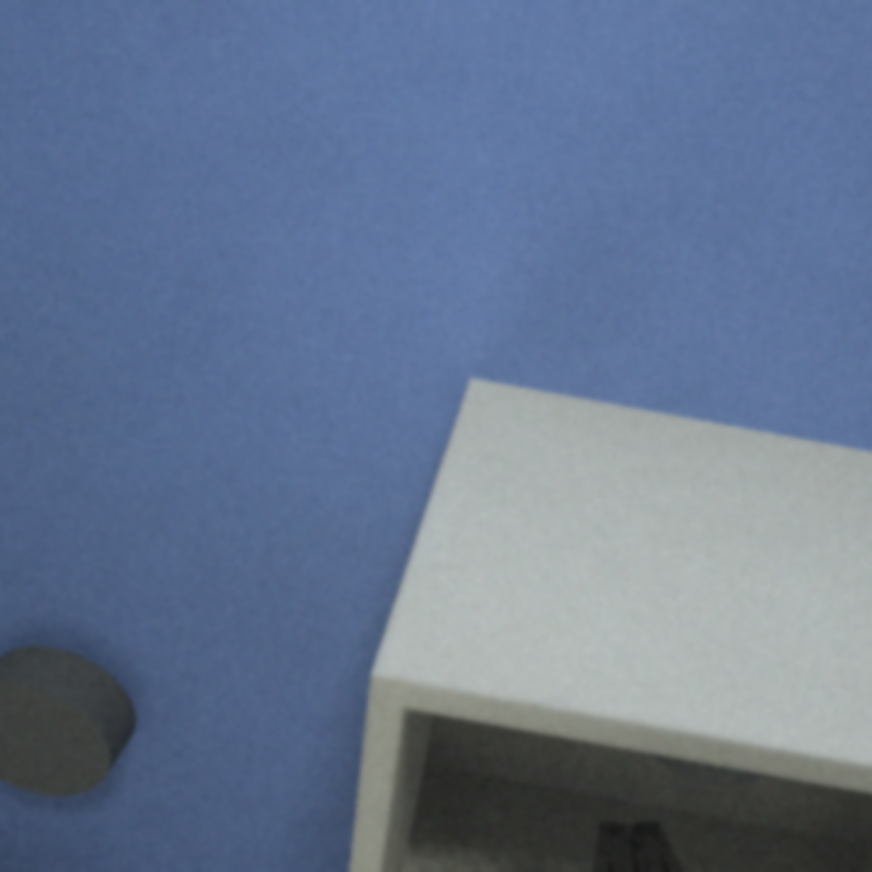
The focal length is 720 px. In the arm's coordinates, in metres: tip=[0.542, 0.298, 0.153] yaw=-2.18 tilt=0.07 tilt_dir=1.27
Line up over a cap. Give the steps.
Cap: pixel (44, 720)
Spot straight below the gripper: (607, 577)
Offset right in the picture ≈ -0.150 m
Offset up in the picture ≈ -0.047 m
Picture right, in the arm's axes = (cos(yaw), sin(yaw)) = (cos(-2.18), sin(-2.18)) = (-0.572, -0.820)
Picture up, in the arm's axes = (-sin(yaw), cos(yaw)) = (0.820, -0.572)
Move = offset right × picture right + offset up × picture up = -0.150 × (-0.572, -0.820) + (-0.047) × (0.820, -0.572) = (0.047, 0.150) m
Target = tip + move = (0.542, 0.298) + (0.047, 0.150) = (0.589, 0.448) m
Distance to move = √(0.047² + 0.150²) = 0.157 m
Lined up already (within 0.02 m)? 0.157 ≥ 0.02, so no
